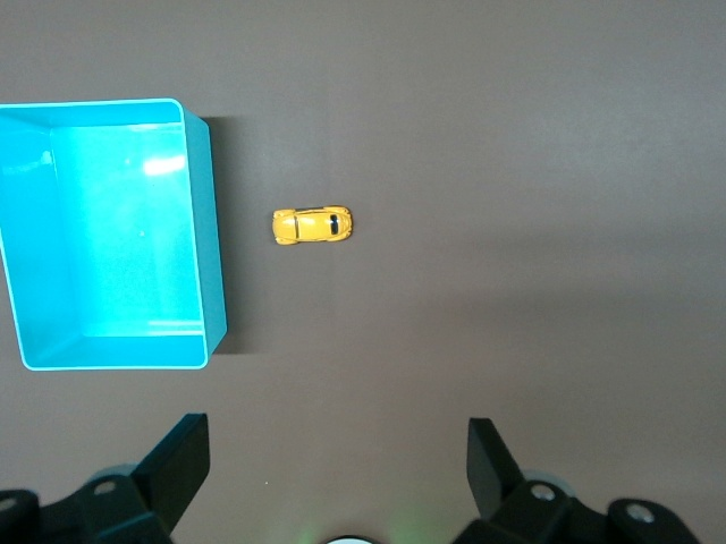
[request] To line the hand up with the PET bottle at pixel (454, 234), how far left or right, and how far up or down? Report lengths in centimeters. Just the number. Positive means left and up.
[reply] No PET bottle visible.
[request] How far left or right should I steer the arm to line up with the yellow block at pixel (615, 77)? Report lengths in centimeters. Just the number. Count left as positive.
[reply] No yellow block in this image.
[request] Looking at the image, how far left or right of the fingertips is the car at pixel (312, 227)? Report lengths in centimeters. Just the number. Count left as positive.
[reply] 6.1
